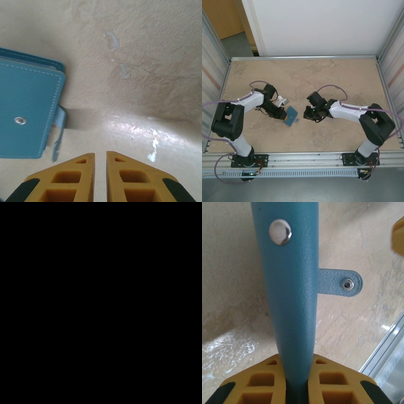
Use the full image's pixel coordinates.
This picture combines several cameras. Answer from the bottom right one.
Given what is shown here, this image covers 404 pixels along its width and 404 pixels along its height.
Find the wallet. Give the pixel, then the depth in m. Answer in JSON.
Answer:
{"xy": [288, 294], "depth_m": 0.049}

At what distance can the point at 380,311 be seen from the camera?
24.9 cm

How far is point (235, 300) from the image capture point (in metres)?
0.103

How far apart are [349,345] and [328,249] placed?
0.430ft

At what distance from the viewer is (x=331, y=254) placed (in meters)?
0.149

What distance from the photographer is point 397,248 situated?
0.128 meters

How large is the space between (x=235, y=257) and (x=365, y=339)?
0.701 feet

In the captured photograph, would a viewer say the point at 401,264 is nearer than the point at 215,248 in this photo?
No

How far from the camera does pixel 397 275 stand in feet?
0.828

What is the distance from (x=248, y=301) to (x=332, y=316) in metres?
0.095

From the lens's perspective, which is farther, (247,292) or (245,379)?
(247,292)

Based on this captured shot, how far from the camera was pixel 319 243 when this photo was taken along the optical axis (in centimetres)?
13.6

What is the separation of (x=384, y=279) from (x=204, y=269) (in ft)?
0.719

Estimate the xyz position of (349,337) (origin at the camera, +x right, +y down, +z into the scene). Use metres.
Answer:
(0.058, 0.043, 0.210)

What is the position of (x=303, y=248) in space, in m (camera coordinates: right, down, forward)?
(0.000, -0.015, 0.046)

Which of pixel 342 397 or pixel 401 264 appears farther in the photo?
pixel 401 264

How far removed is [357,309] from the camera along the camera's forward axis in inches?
8.03

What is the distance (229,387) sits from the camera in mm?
60
